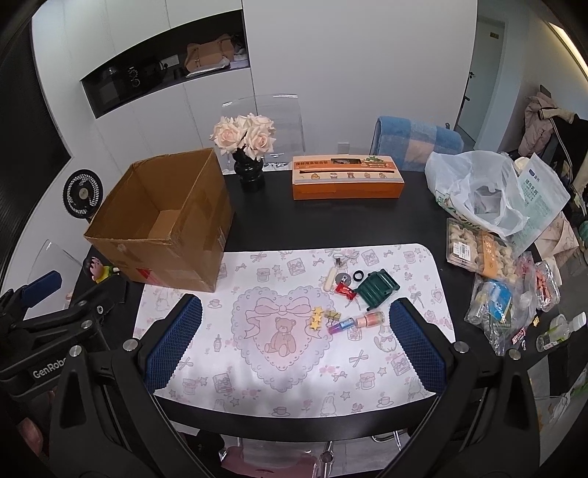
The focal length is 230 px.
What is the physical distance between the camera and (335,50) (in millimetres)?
952

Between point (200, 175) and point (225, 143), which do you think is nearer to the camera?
point (200, 175)

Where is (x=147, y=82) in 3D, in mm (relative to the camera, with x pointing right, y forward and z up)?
(-1131, 1167, 1153)

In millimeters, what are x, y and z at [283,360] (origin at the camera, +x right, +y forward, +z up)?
(-23, 401, -253)

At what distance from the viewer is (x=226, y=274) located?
0.53m

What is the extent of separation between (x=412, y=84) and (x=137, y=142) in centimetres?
208.1

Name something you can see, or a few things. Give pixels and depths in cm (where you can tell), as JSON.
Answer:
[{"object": "orange box", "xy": [347, 177], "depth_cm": 63.5}, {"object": "pink-capped tube", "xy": [369, 319], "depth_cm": 44.3}, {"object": "cream stick", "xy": [331, 281], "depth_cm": 51.6}, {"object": "black ring", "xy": [358, 276]}, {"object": "patterned white mat", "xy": [294, 368], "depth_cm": 39.2}, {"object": "dark green ridged holder", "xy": [379, 289], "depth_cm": 46.1}]

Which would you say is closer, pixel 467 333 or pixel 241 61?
pixel 467 333

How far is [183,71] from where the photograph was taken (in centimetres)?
118.6

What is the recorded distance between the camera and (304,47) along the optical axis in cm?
95.7

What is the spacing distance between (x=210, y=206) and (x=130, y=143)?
1722mm

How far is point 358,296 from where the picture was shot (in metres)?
0.49

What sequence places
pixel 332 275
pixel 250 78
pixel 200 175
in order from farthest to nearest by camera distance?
1. pixel 250 78
2. pixel 332 275
3. pixel 200 175

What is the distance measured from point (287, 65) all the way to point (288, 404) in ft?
4.85

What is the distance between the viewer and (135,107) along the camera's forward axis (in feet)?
3.95

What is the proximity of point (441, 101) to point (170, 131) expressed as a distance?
1952mm

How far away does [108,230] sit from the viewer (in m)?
0.44

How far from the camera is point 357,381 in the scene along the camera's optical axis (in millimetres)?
381
